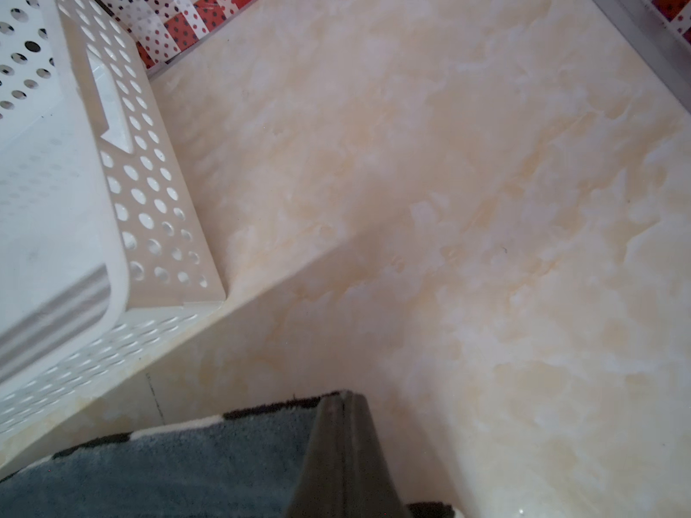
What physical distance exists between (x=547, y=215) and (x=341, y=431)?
0.149m

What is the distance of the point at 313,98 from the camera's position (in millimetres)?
198

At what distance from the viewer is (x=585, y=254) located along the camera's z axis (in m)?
0.150

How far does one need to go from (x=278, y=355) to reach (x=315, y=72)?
7.06 inches

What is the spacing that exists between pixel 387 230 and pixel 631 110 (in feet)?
0.450

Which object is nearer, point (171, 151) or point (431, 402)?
point (431, 402)

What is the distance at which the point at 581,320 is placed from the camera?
14.7 cm

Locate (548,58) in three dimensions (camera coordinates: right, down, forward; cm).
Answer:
(11.5, -10.6, 16.7)

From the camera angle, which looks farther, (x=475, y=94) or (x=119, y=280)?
(x=475, y=94)

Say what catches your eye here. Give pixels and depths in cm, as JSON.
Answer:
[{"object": "white perforated basket", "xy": [147, 202], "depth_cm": 14.8}]

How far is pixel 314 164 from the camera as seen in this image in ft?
0.625

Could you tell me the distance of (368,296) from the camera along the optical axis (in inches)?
6.74

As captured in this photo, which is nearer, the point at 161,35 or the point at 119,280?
the point at 119,280

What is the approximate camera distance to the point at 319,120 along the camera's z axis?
0.194 meters

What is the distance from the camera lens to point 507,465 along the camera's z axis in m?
0.146

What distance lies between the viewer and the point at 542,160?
16.1 centimetres

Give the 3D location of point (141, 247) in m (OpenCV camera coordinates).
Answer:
(-0.094, -0.005, 0.131)

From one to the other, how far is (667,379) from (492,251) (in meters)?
0.090
